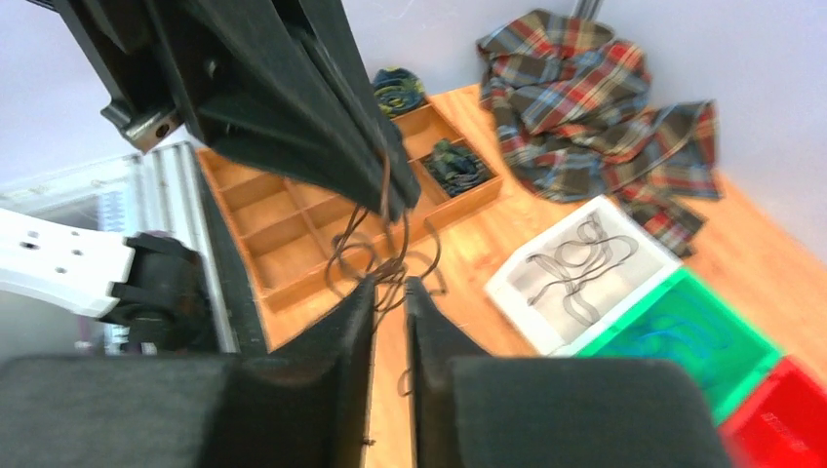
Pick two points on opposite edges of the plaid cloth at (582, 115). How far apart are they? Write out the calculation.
Real size: about 38.8 cm
Opposite edges: (484, 73), (710, 170)
Apparent size = sqrt((710 - 484)^2 + (170 - 73)^2) = 246 px
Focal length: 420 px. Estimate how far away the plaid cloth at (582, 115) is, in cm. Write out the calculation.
Depth = focal length * real size / apparent size = 420 * 38.8 / 246 = 66.2 cm
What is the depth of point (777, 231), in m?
0.59
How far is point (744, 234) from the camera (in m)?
0.58
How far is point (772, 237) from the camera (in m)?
0.58
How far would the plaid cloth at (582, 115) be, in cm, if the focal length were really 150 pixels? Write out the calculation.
Depth = focal length * real size / apparent size = 150 * 38.8 / 246 = 23.7 cm
